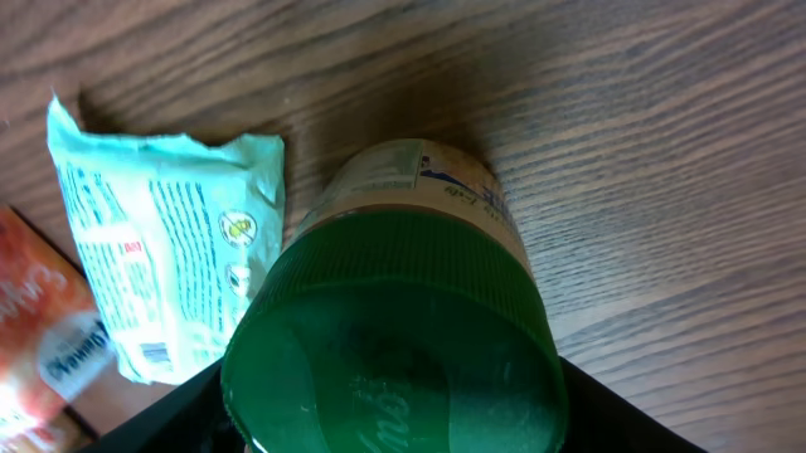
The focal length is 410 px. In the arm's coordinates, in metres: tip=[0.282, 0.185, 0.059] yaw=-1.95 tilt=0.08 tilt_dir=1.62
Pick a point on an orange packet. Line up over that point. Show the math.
Orange packet: pixel (57, 351)
Where the gripper would land: (398, 374)
Offset right in the picture ≈ -0.135 m
Offset up in the picture ≈ -0.041 m, after correcting for the viewing angle (in raw pixels, the point is above the landing spot)
Picture right, in the arm's axes = (cos(yaw), sin(yaw)) = (cos(-1.95), sin(-1.95)) = (-0.370, -0.929)
Picture up, in the arm's axes = (-sin(yaw), cos(yaw)) = (0.929, -0.370)
Move = offset right · picture right + offset up · picture up = -0.135 · (-0.370, -0.929) + (-0.041) · (0.929, -0.370) = (0.012, 0.141) m
New position = tip + move = (0.282, 0.185) + (0.012, 0.141) = (0.294, 0.326) m
Distance to move = √(0.012² + 0.141²) = 0.142 m
Lined up before the move (within 0.02 m)? 0.142 ≥ 0.02, so no
